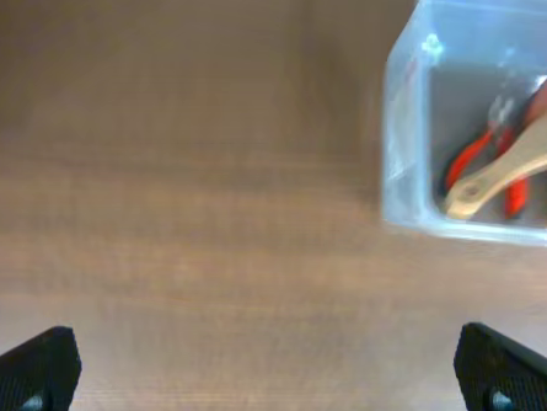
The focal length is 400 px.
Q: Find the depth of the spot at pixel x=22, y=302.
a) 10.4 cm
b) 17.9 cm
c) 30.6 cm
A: c) 30.6 cm
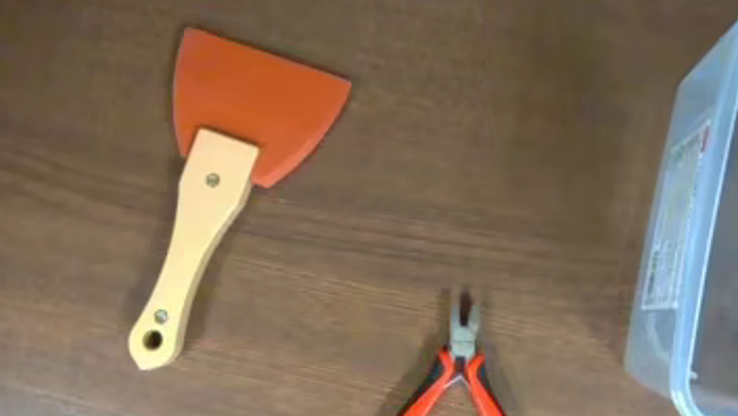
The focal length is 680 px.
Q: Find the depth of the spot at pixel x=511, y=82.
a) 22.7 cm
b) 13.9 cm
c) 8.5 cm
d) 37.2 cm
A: d) 37.2 cm
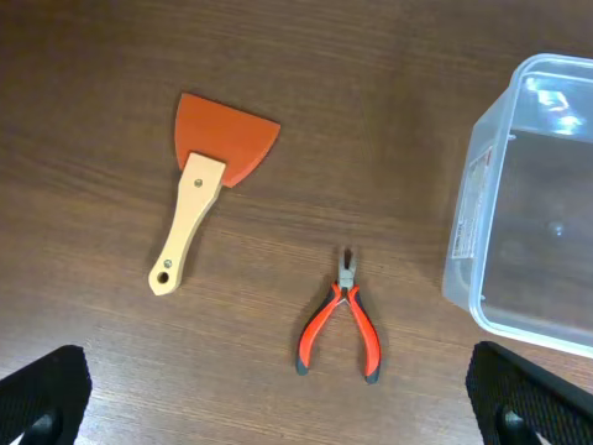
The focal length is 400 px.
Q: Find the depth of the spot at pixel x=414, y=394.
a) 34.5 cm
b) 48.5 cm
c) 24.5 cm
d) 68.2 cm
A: a) 34.5 cm
